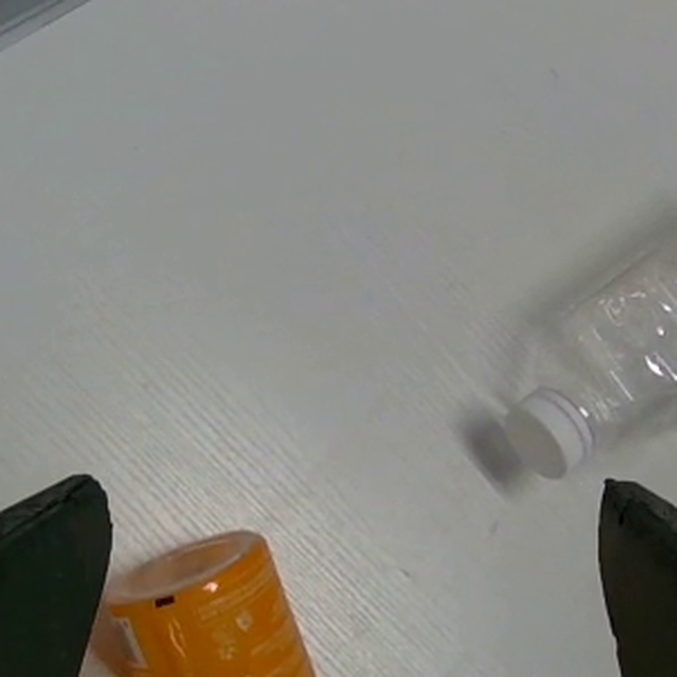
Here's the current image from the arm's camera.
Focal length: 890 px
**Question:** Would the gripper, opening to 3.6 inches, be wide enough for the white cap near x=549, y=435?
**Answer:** Yes

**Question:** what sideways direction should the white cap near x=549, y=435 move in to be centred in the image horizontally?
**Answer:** Left

